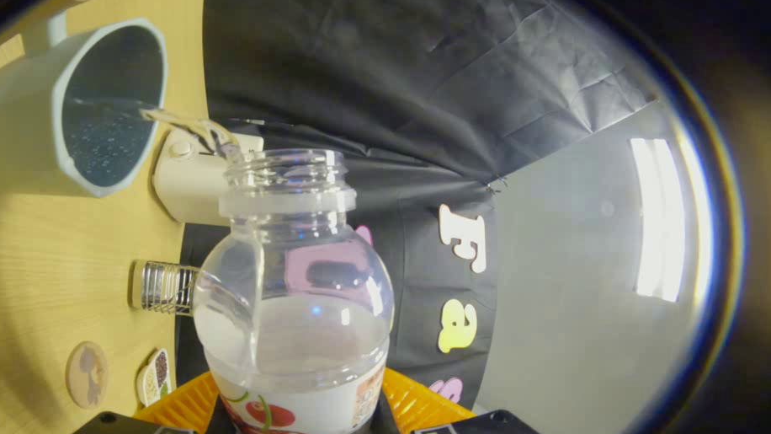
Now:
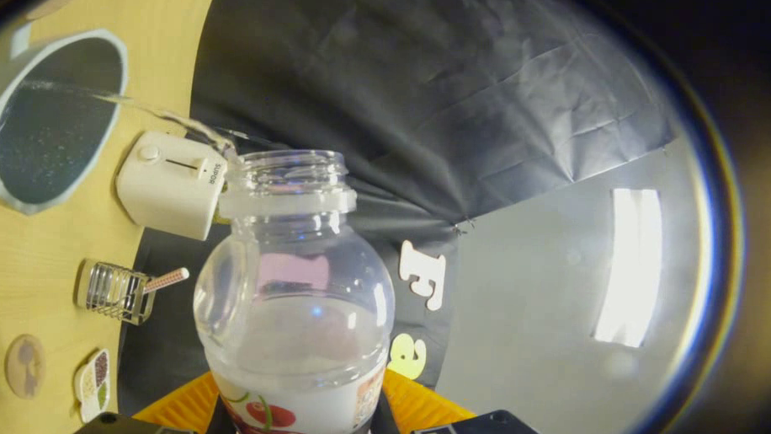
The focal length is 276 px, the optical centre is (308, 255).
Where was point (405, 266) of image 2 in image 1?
[445, 230]
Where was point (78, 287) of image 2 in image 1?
[132, 289]
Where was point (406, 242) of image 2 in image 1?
[443, 206]
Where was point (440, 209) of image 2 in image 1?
[471, 170]
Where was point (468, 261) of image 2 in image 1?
[505, 220]
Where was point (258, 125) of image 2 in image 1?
[276, 110]
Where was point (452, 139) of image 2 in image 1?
[469, 100]
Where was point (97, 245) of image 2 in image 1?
[142, 246]
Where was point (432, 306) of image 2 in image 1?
[476, 268]
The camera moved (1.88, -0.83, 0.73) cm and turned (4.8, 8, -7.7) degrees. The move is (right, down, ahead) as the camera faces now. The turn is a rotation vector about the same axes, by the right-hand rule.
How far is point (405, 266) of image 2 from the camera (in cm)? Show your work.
In image 1: (445, 230)
Lens distortion: too large to triangulate
Estimated depth ≈ 115.1 cm
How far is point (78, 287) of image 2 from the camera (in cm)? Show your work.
In image 1: (132, 289)
Lens distortion: too large to triangulate
Estimated depth ≈ 26.1 cm
